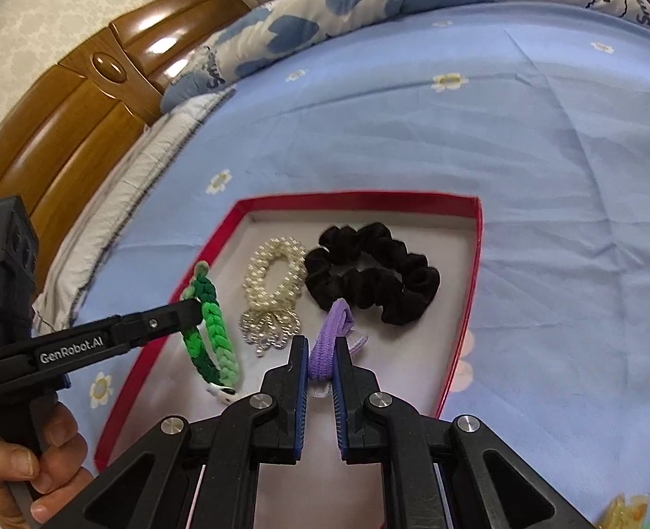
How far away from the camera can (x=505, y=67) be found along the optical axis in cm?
24.0

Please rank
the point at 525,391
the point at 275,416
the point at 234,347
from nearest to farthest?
the point at 275,416 < the point at 525,391 < the point at 234,347

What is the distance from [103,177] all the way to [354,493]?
105.8cm

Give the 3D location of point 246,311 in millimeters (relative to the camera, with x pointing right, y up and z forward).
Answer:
(-56, -34, 201)

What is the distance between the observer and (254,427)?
66 mm

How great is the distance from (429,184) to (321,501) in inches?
8.55

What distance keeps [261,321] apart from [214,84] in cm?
82.0

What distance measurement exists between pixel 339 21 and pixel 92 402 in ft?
2.90

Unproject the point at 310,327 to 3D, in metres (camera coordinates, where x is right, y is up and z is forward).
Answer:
(-0.009, -0.040, 0.178)

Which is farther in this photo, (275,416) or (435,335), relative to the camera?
(435,335)

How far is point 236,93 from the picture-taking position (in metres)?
0.64

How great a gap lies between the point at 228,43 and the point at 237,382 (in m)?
0.91

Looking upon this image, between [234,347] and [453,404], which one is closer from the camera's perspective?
[453,404]

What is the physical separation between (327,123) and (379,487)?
0.35m

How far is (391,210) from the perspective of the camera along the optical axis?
19.0 cm

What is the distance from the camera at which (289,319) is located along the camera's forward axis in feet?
0.60

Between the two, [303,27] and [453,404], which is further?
[303,27]

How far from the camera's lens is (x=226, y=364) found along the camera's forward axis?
165 mm

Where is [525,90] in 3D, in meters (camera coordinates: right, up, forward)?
(0.210, 0.182, 0.206)

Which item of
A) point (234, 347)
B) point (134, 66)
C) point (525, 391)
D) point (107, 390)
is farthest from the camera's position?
point (134, 66)

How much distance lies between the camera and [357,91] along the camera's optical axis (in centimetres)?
33.9

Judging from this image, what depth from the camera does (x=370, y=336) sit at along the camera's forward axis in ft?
0.52

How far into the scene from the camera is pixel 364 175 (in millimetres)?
241
